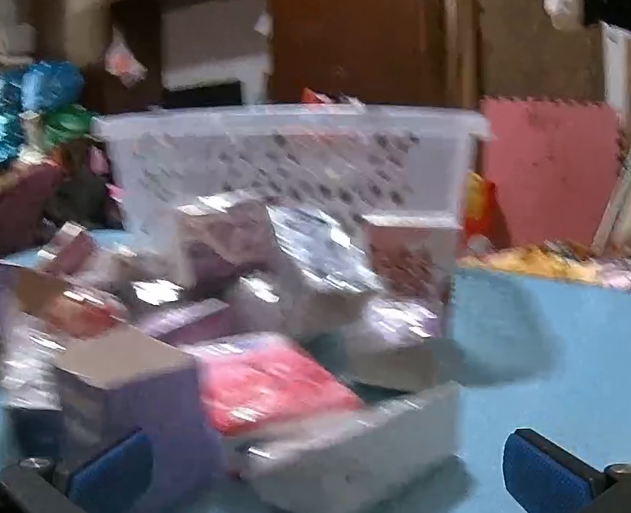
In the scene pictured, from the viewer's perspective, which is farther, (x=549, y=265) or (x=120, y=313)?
(x=549, y=265)

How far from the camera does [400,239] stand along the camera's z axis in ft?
0.91

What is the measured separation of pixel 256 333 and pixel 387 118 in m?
0.14

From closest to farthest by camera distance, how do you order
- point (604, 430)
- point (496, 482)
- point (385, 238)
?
point (496, 482), point (604, 430), point (385, 238)

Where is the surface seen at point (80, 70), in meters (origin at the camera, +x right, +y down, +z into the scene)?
(-1.504, -1.216, 3.205)

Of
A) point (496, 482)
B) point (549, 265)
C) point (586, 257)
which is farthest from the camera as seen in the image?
point (586, 257)

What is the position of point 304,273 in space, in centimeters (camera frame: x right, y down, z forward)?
(-0.5, 0.7, 24.9)

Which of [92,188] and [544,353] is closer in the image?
[544,353]

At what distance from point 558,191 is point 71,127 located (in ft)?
9.01

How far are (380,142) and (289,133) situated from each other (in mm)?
54

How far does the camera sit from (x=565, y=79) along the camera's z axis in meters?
2.57

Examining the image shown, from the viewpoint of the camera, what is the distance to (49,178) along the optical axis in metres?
1.42

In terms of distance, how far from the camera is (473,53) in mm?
2636

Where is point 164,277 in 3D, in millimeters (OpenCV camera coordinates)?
(-81, 11, 291)

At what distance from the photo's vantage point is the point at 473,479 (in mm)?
196

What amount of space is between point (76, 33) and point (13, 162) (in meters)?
0.92

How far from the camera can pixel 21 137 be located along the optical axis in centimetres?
308.9

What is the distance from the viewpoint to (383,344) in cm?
23.7

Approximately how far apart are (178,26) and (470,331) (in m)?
3.54

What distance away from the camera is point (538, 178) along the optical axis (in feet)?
8.59

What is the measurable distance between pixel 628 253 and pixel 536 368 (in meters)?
1.58

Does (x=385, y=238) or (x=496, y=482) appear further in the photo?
(x=385, y=238)

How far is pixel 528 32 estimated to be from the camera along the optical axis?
2.59 metres
